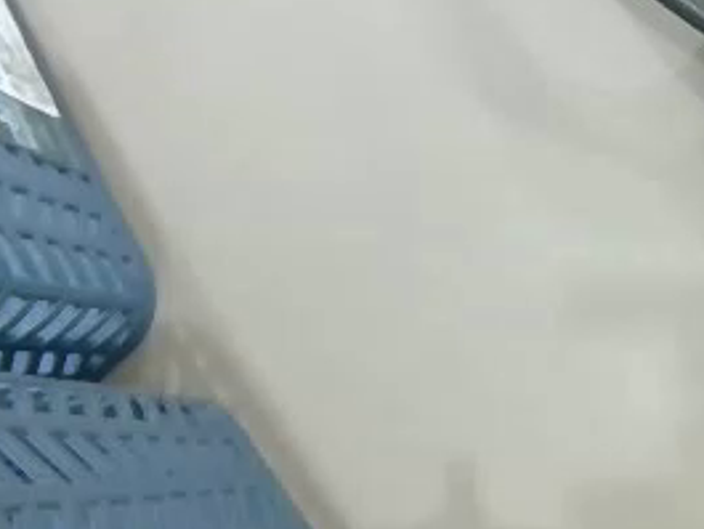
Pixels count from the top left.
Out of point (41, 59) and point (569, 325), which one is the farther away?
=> Point (41, 59).
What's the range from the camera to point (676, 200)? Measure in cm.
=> 23.6 centimeters.
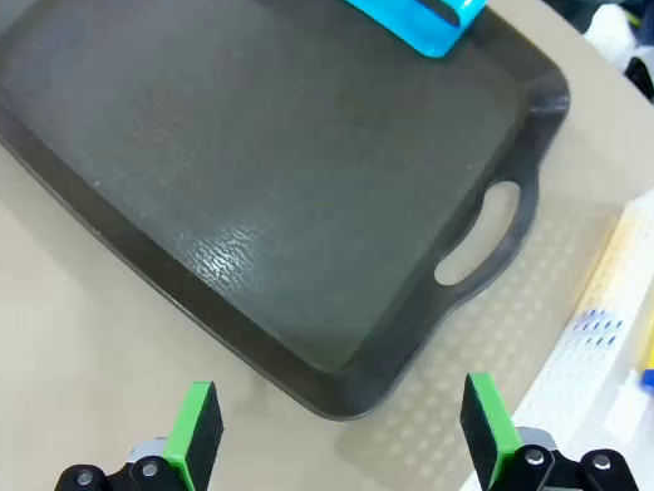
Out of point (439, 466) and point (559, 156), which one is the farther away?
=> Point (559, 156).
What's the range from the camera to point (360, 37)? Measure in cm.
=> 29.3 centimeters.
